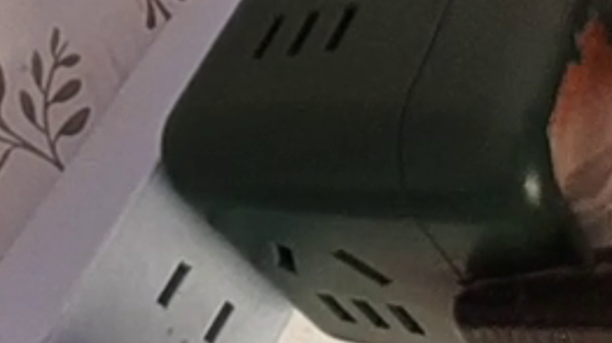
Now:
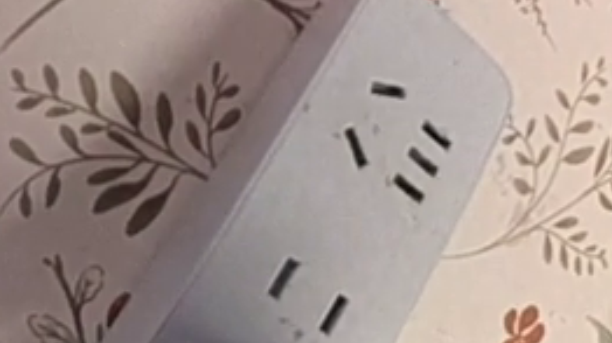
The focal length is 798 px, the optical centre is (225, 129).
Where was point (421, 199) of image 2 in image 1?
hidden
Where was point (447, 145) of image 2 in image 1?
hidden
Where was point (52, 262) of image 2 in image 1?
out of view
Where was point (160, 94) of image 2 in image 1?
out of view
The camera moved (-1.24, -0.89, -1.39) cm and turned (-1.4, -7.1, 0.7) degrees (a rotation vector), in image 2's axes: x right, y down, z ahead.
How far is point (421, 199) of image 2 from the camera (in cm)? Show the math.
Same point in image 1: hidden, so can't triangulate
Depth by eye ≈ 15.3 cm
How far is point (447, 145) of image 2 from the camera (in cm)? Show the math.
Same point in image 1: hidden, so can't triangulate
Depth by eye ≈ 15.7 cm
